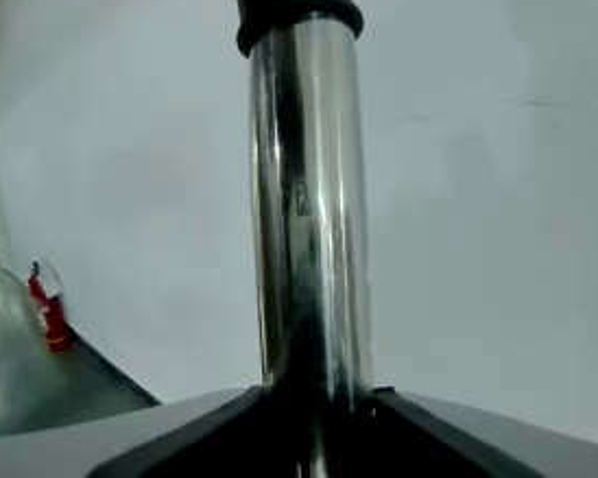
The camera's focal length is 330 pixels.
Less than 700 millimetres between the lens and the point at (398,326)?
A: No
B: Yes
B
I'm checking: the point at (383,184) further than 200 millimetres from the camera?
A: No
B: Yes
B
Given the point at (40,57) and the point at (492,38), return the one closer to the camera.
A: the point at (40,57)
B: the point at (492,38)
B
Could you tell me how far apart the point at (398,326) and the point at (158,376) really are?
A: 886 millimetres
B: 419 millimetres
A
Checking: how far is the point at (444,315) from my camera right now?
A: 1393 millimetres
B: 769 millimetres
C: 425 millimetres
C
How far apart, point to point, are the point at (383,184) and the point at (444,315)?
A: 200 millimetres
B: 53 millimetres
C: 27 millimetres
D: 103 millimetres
A
